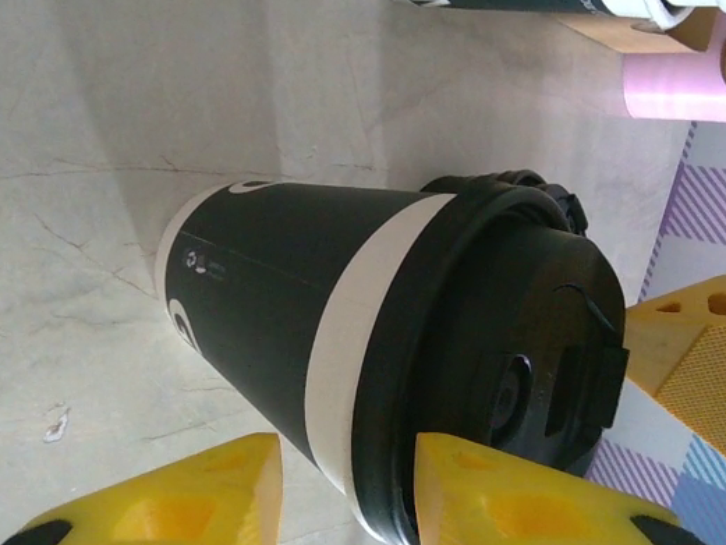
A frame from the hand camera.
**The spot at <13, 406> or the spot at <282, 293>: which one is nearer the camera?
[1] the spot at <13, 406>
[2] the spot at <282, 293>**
2

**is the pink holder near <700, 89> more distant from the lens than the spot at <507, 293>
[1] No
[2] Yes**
2

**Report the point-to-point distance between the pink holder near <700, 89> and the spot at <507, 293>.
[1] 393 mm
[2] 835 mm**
1

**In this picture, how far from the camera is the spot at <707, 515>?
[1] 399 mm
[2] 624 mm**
2

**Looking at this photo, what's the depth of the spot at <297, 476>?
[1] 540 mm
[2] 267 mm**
2

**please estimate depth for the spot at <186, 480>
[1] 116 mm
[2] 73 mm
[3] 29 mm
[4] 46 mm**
2

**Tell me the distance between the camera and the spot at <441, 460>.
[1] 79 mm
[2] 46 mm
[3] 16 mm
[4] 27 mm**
1

